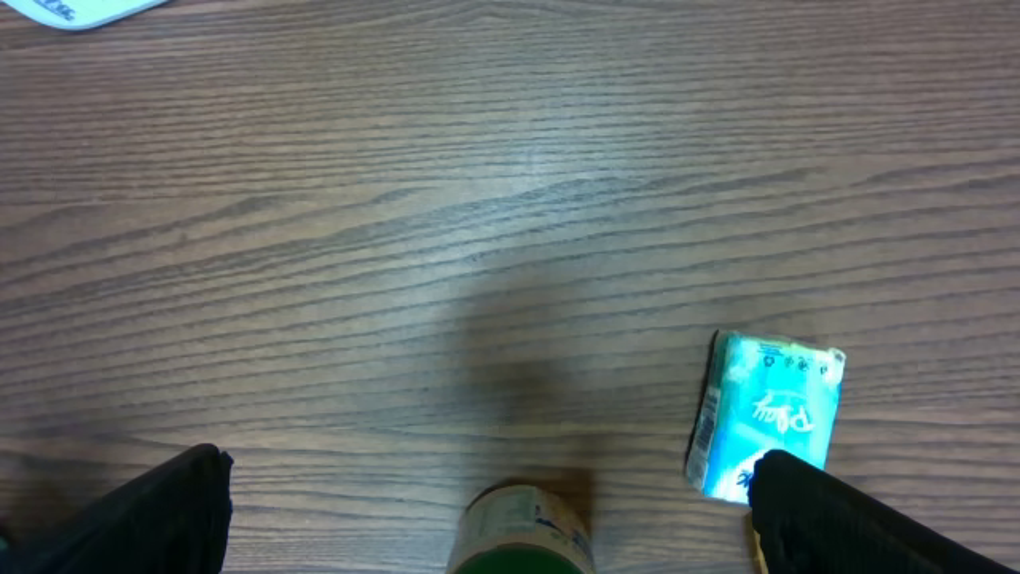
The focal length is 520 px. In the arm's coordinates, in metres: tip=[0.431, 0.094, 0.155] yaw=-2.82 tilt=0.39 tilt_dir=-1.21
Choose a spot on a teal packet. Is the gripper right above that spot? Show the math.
Teal packet: at (770, 404)
Spot straight below the gripper: (512, 342)
Gap right in the image ~ 0.111 m
Gap up in the image ~ -0.020 m
Image right, in the arm's axes = (cos(yaw), sin(yaw)) = (cos(-2.82), sin(-2.82)) = (-0.949, -0.316)
Image up, in the arm's axes = (-sin(yaw), cos(yaw)) = (0.316, -0.949)
Move = gap right * image right + gap up * image up = 0.111 * (-0.949, -0.316) + (-0.020) * (0.316, -0.949) = (-0.112, -0.016) m
New position = tip + move = (0.431, 0.094) + (-0.112, -0.016) = (0.319, 0.078) m
Distance to move = sqrt((-0.112)**2 + (-0.016)**2) = 0.113 m
Lined up (within 0.02 m)? 0.113 >= 0.02, so no
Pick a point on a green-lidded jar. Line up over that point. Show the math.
Green-lidded jar: at (521, 534)
Spot straight below the gripper: (512, 342)
Gap right in the image ~ 0.004 m
Gap up in the image ~ -0.066 m
Image right, in the arm's axes = (cos(yaw), sin(yaw)) = (cos(-2.82), sin(-2.82)) = (-0.949, -0.316)
Image up, in the arm's axes = (-sin(yaw), cos(yaw)) = (0.316, -0.949)
Move = gap right * image right + gap up * image up = 0.004 * (-0.949, -0.316) + (-0.066) * (0.316, -0.949) = (-0.025, 0.061) m
New position = tip + move = (0.431, 0.094) + (-0.025, 0.061) = (0.406, 0.155) m
Distance to move = sqrt((-0.025)**2 + 0.061**2) = 0.066 m
Lined up before moving (within 0.02 m)? 0.066 >= 0.02, so no
